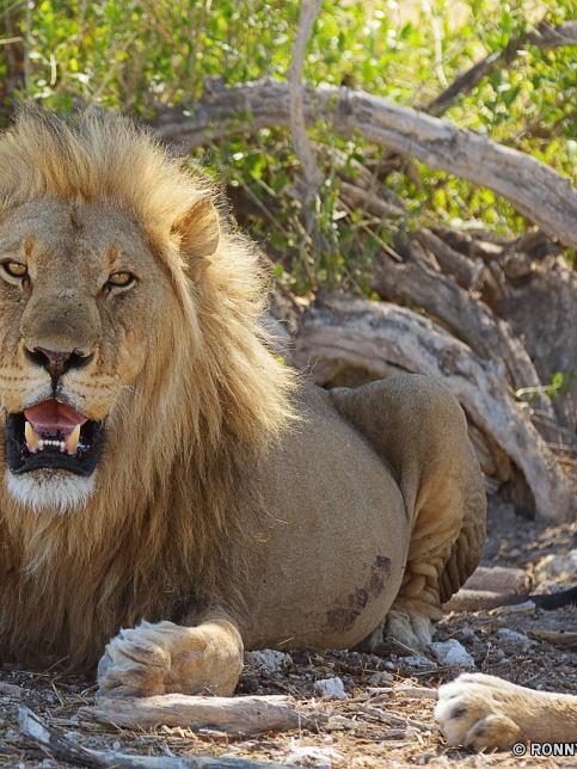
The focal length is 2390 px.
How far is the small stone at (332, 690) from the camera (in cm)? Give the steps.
Opposite edges: (313, 688), (344, 688)
Physical size ≈ 8.4 cm
Size in pixels = 344 - 313 = 31 px
Distance = focal length × physical size / size in pixels = 2390 × 8.4 / 31 = 647.6 cm
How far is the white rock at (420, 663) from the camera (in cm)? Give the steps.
Opposite edges: (398, 665), (437, 664)
Physical size ≈ 12.4 cm
Size in pixels = √((437 - 398)² + (665 - 664)²) = 39 px
Distance = focal length × physical size / size in pixels = 2390 × 12.4 / 39 = 759.9 cm
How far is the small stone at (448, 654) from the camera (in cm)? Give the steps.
Opposite edges: (427, 646), (474, 665)
Physical size ≈ 16.2 cm
Size in pixels = √((474 - 427)² + (665 - 646)²) = 51 px
Distance = focal length × physical size / size in pixels = 2390 × 16.2 / 51 = 759.2 cm
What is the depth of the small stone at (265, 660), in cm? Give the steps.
Opposite edges: (245, 653), (291, 662)
Physical size ≈ 13.4 cm
Size in pixels = √((291 - 245)² + (662 - 653)²) = 47 px
Distance = focal length × physical size / size in pixels = 2390 × 13.4 / 47 = 681.4 cm
